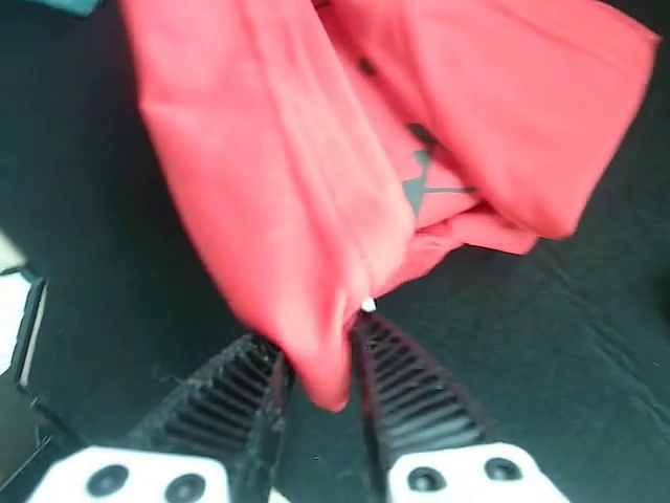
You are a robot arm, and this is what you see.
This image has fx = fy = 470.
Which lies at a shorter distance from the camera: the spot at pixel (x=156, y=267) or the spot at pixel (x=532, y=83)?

The spot at pixel (x=532, y=83).

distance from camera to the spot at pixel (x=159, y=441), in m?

0.085 m.

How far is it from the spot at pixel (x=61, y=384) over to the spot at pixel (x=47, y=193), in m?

0.108 m.

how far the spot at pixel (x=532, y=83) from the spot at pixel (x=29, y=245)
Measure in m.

0.273 m.

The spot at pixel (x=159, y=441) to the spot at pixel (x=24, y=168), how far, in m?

0.233 m.

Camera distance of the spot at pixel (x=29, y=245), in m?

0.263 m.

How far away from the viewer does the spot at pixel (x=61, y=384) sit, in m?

0.272 m.

